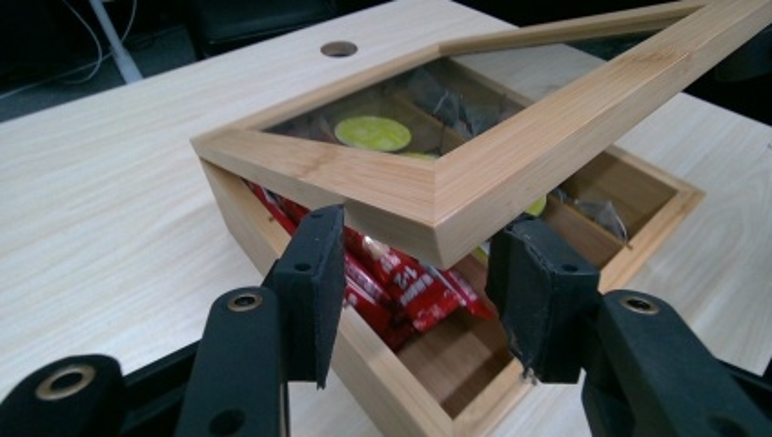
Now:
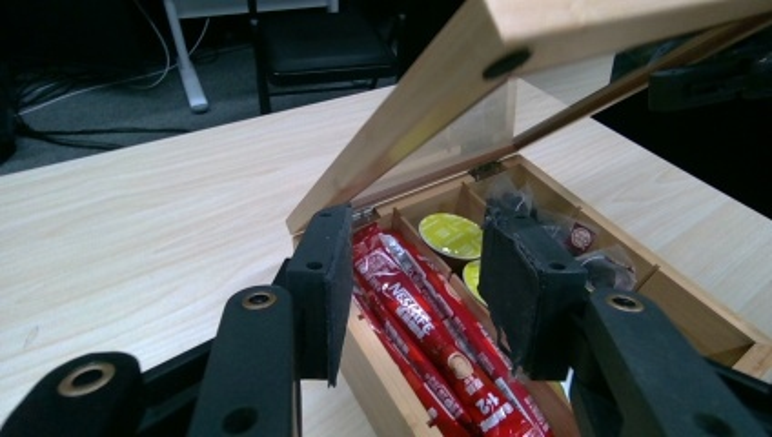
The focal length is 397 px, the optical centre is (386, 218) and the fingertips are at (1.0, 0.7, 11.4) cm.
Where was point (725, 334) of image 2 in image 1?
[653, 191]
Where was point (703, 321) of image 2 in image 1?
[633, 184]
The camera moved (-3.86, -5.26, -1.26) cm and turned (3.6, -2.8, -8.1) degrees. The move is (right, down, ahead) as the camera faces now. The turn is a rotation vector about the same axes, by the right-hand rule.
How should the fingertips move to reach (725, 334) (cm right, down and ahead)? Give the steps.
In image 1: (653, 191)
Lens distortion: small
Corrected for the turn = (653, 191) rotated by (-3.6, 2.8, 8.1) degrees = (682, 256)
Disparity in y = 256 − 334 = -78 px
Pixels from centre = 256 − 218 = 38 px
Depth = (focal length × move down − pixels from centre × move ahead) ÷ disparity = (397 × (-5.26) − 38 × (-1.26)) ÷ (-78) = (-2088.22 − (-47.88)) ÷ (-78) = -2040.34 ÷ (-78) = 26.2 cm
Right of the camera ≈ 22.7 cm
Down from the camera ≈ 7.7 cm
From the fingertips = (right, down, depth) − fingertips = (22.7, 7.7, 26.2) − (1.0, 0.7, 11.4) = (21.7, 7.0, 14.8) cm
Between the fingers? no
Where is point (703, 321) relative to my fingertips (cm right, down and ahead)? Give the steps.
In image 1: (633, 184)
Lens distortion: small
Corrected for the turn = (633, 184) rotated by (-3.6, 2.8, 8.1) degrees = (661, 246)
Disparity in y = 246 − 321 = -75 px
Pixels from centre = 246 − 218 = 28 px
Depth = (focal length × move down − pixels from centre × move ahead) ÷ disparity = (397 × (-5.26) − 28 × (-1.26)) ÷ (-75) = (-2088.22 − (-35.28)) ÷ (-75) = -2052.94 ÷ (-75) = 27.4 cm
Right of the camera ≈ 22.2 cm
Down from the camera ≈ 7.2 cm
From the fingertips = (right, down, depth) − fingertips = (22.2, 7.2, 27.4) − (1.0, 0.7, 11.4) = (21.2, 6.5, 16.0) cm
Between the fingers? no
